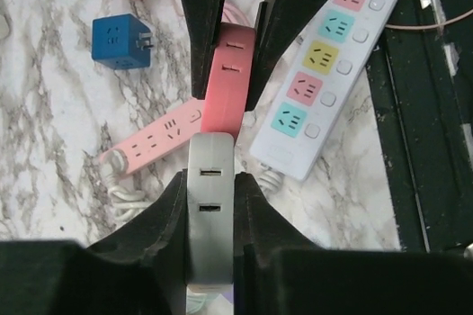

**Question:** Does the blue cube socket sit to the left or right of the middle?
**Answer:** left

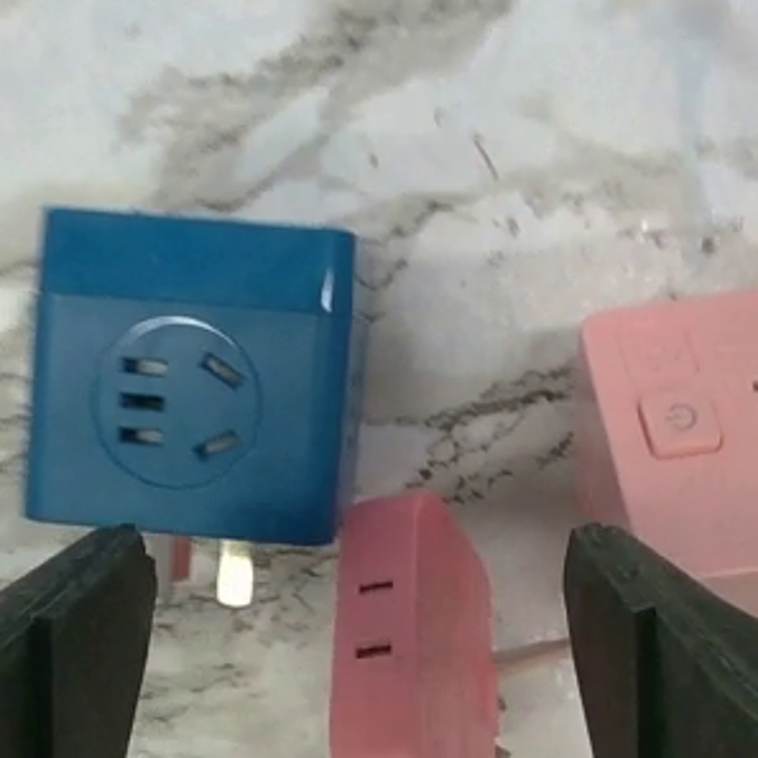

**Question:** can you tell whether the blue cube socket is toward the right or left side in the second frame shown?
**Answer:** left

